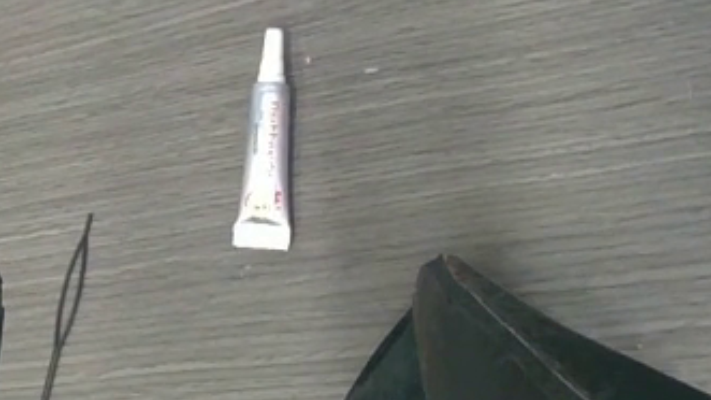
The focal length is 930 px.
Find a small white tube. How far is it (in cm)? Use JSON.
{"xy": [263, 140], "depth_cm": 30.0}
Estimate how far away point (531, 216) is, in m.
0.27
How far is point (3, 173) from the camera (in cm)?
35.1
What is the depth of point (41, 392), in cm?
33.4
